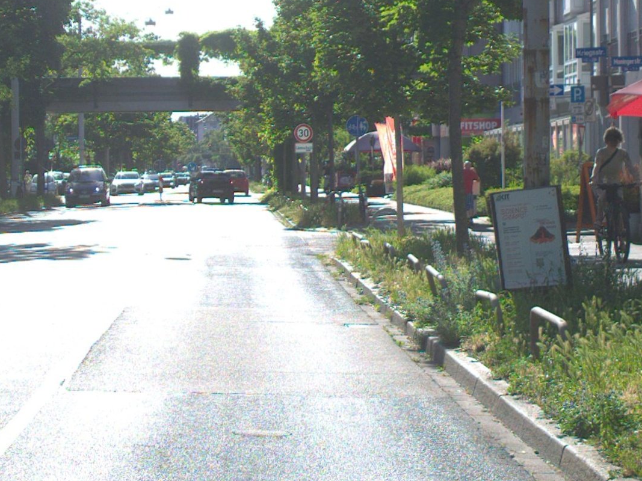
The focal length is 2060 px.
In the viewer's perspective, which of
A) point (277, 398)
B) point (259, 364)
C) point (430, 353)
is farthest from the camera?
point (430, 353)

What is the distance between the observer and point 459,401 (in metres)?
14.5

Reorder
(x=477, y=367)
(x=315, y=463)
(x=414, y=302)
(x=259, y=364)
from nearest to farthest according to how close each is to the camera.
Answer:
(x=315, y=463) < (x=477, y=367) < (x=259, y=364) < (x=414, y=302)

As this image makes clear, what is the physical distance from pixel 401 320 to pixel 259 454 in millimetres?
10947

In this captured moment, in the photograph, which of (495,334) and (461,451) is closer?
(461,451)

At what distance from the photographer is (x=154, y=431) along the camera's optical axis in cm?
1251

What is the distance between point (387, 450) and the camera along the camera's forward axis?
38.9 feet

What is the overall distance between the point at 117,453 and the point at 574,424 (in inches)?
101

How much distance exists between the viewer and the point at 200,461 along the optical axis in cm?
1121

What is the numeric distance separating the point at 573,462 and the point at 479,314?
694 cm

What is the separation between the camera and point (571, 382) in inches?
527

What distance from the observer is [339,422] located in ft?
43.1

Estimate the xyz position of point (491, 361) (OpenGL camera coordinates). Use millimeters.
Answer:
(1342, -941, -16275)

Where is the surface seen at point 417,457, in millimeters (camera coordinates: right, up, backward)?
(541, -1216, -11657)

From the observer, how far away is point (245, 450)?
38.4 feet

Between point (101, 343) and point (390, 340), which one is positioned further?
point (390, 340)

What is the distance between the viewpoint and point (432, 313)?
20117mm

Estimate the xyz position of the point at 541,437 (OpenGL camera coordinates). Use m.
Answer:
(1.29, -1.15, -12.17)

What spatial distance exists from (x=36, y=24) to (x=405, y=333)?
52.4m

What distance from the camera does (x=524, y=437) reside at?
495 inches

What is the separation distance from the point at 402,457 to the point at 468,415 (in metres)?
2.11

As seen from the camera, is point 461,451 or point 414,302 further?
point 414,302

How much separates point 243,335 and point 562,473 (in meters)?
9.16
